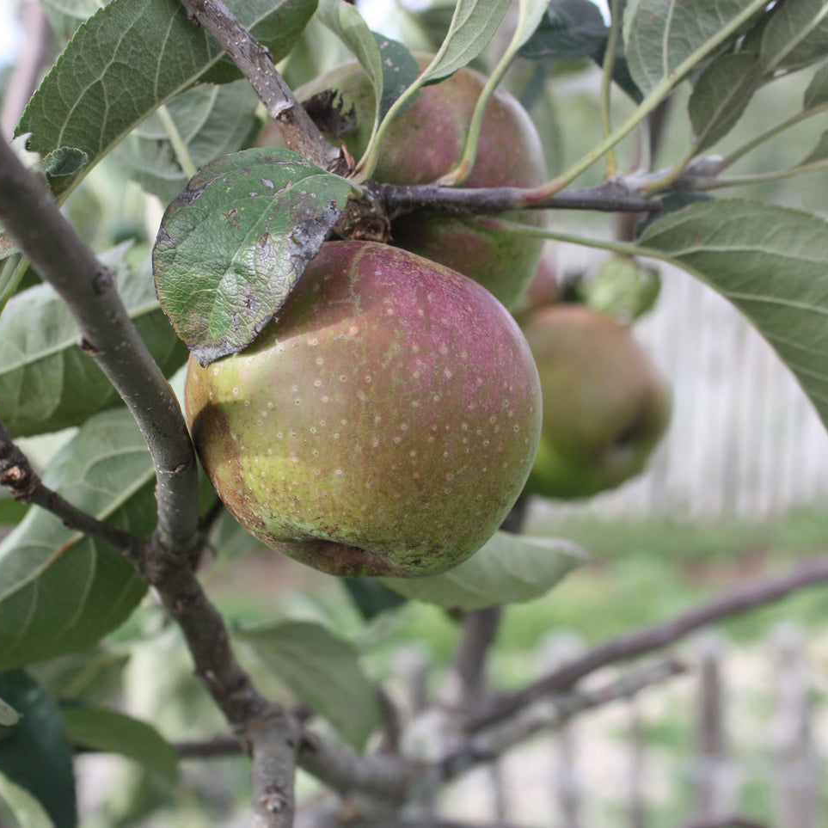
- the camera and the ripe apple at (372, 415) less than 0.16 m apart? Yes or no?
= no
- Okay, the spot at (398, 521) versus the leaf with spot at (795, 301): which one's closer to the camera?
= spot at (398, 521)
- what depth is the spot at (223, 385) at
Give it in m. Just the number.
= 0.250
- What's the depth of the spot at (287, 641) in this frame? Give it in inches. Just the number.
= 15.6
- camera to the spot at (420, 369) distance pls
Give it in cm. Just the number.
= 24.5
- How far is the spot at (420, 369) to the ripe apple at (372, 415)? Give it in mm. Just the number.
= 13
